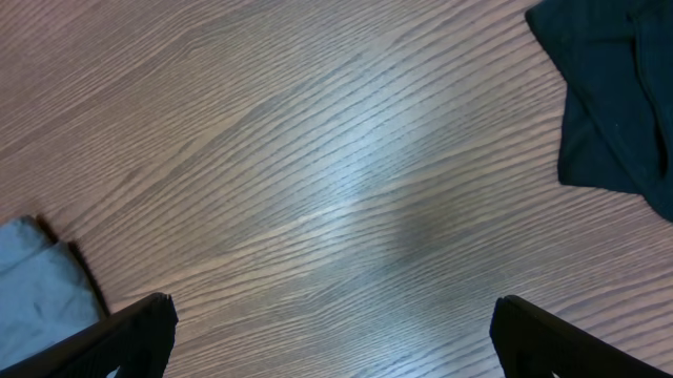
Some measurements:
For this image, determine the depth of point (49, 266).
35.0 cm

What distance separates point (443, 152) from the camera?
31.5 cm

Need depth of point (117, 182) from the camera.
37.0 cm

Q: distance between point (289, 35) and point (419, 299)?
28.5 cm

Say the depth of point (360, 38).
32.1 cm

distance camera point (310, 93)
33.2 cm

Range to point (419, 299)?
32.6 cm

